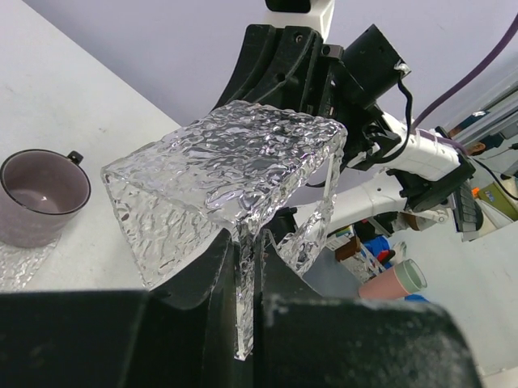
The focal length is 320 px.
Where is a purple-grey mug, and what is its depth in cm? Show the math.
Position in the image: (45, 187)
Opposite edges: (45, 150), (45, 244)
Span in the image = 244 - 150 = 94 px
Actual span ≈ 11.2 cm
Depth = focal length * actual span / span in the image = 320 * 11.2 / 94 = 38.1 cm
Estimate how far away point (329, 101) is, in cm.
28.0
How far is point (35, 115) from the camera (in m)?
0.491
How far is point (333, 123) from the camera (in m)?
0.177
